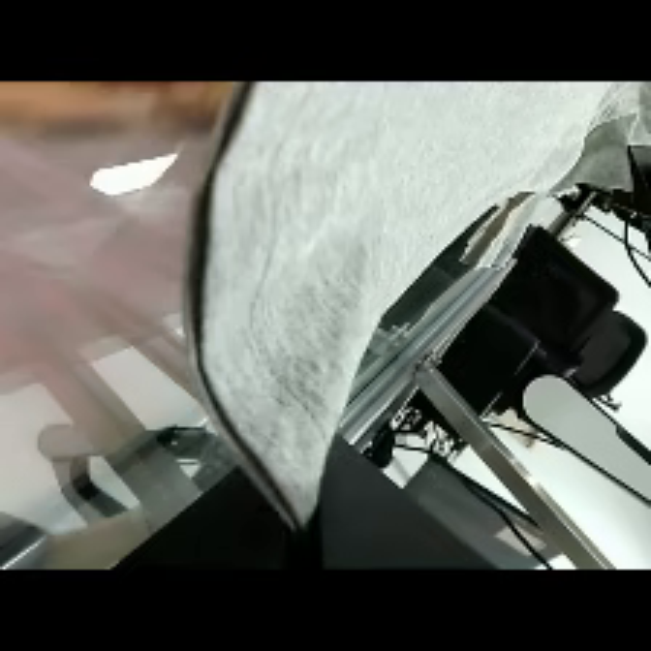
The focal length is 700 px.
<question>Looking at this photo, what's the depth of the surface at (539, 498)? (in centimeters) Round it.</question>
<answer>The camera is 52 cm from the surface at (539, 498).</answer>
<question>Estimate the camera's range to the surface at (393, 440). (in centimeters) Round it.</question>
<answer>Depth: 72 cm.</answer>
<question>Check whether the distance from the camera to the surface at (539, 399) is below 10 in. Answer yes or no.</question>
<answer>no</answer>
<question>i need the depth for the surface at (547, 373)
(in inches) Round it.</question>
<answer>27 in.</answer>
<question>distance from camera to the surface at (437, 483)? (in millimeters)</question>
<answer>I'd say 1677 mm.</answer>
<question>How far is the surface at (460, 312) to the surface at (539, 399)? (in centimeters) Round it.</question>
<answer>They're about 12 cm apart.</answer>
